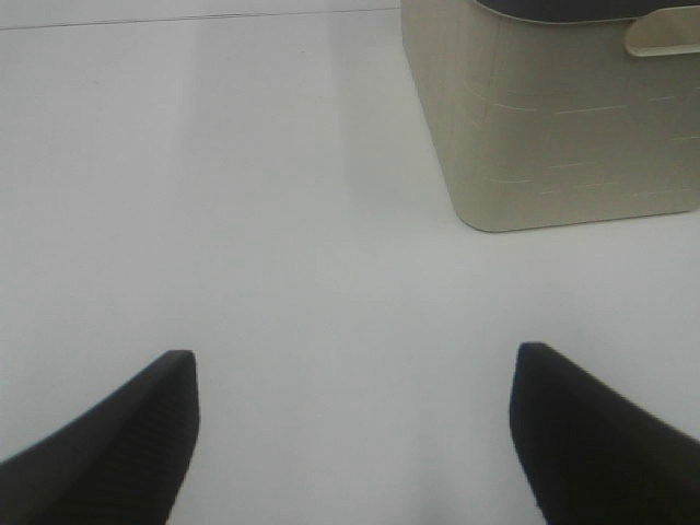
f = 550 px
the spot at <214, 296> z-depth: 16 inches
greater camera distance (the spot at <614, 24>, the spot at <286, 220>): the spot at <286, 220>
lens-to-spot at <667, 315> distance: 15 inches
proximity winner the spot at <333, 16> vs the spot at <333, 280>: the spot at <333, 280>
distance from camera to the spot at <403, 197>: 18 inches
